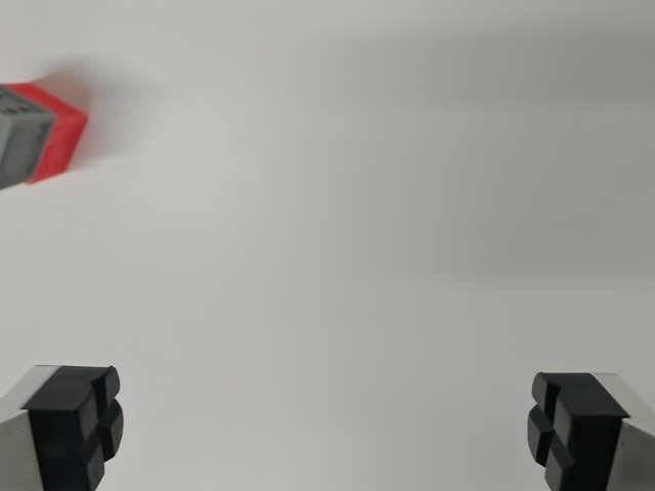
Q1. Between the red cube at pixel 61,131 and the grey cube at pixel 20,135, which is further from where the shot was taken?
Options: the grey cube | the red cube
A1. the red cube

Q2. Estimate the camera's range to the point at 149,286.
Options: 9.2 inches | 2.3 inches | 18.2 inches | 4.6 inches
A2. 18.2 inches

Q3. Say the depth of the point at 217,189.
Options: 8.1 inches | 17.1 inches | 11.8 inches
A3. 17.1 inches

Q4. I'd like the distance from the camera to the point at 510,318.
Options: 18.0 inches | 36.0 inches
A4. 18.0 inches

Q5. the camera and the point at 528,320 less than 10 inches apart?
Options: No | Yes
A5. No

